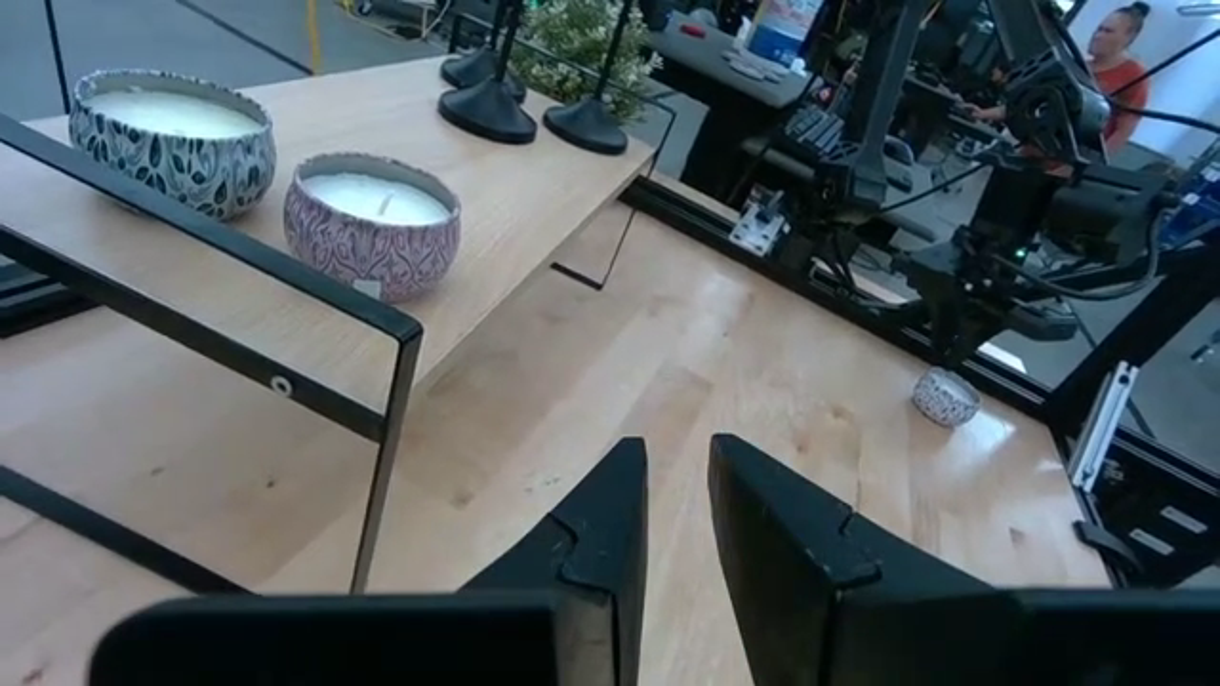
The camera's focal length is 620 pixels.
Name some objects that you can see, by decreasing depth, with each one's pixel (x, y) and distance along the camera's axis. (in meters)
1. black candlestick holder: [479, 65]; 0.466 m
2. black candlestick holder: [588, 124]; 0.462 m
3. black candlestick holder: [488, 109]; 0.406 m
4. wooden shelf: [521, 204]; 0.343 m
5. teal patterned candle bowl: [204, 145]; 0.208 m
6. purple patterned candle bowl: [387, 229]; 0.206 m

